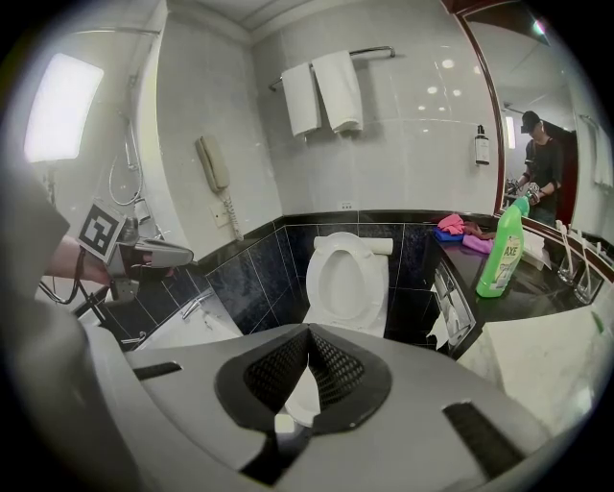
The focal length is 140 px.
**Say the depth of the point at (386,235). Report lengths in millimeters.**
About 689 mm.

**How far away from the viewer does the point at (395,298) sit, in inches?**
About 32.5 in.

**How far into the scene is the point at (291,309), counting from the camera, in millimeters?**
About 1058 mm.

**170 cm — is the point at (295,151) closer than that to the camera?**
Yes.

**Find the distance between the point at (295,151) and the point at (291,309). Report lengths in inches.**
About 41.5 in.

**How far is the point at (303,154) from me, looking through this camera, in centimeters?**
About 67.1 cm.

